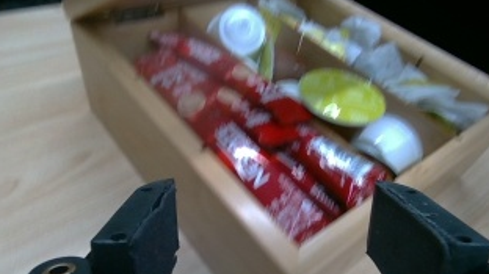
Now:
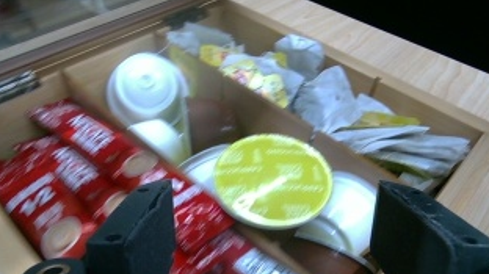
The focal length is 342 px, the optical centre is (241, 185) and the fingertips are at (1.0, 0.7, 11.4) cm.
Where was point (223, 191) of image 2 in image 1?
[307, 95]
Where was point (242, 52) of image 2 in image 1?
[312, 24]
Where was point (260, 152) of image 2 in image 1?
[334, 79]
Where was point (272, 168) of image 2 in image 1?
[342, 89]
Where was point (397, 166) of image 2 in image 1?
[431, 114]
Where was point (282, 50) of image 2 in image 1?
[347, 28]
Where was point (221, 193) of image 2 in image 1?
[305, 96]
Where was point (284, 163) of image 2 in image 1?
[351, 88]
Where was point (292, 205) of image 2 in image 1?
[355, 113]
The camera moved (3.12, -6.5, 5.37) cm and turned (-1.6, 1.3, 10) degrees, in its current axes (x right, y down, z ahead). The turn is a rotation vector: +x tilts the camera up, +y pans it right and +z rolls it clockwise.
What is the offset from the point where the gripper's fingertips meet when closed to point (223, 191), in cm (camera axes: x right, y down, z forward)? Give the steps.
In image 1: (307, 95)
Lens distortion: small
Corrected for the turn = (307, 95) rotated by (1.6, -1.3, -10) degrees = (282, 76)
Disparity in y = 76 - 191 = -115 px
Pixels from centre = 76 - 185 = -109 px
Depth = (focal length × move down - pixels from centre × move ahead) / disparity = (342 × (-6.5) - (-109) × 5.37) / (-115) = (-2223 - (-585.33)) / (-115) = -1637.67 / (-115) = 14.2 cm
Right of the camera = (x - centre x) × depth / focal length = (223 - 241) × 14.2 / 342 = -0.7 cm
Down from the camera = (y - centre y) × depth / focal length = (191 - 185) × 14.2 / 342 = 0.2 cm
From the fingertips = (right, down, depth) - fingertips = (-0.7, 0.2, 14.2) - (1.0, 0.7, 11.4) = (-1.7, -0.5, 2.8) cm
Between the fingers? no
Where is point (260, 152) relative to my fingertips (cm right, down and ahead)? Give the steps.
In image 1: (334, 79)
Lens distortion: small
Corrected for the turn = (334, 79) rotated by (1.6, -1.3, -10) degrees = (306, 55)
Disparity in y = 55 - 152 = -97 px
Pixels from centre = 55 - 185 = -130 px
Depth = (focal length × move down - pixels from centre × move ahead) / disparity = (342 × (-6.5) - (-130) × 5.37) / (-97) = (-2223 - (-698.1)) / (-97) = -1524.9 / (-97) = 15.7 cm
Right of the camera = (x - centre x) × depth / focal length = (260 - 241) × 15.7 / 342 = 0.9 cm
Down from the camera = (y - centre y) × depth / focal length = (152 - 185) × 15.7 / 342 = -1.5 cm
From the fingertips = (right, down, depth) - fingertips = (0.9, -1.5, 15.7) - (1.0, 0.7, 11.4) = (-0.1, -2.2, 4.3) cm
Between the fingers? no
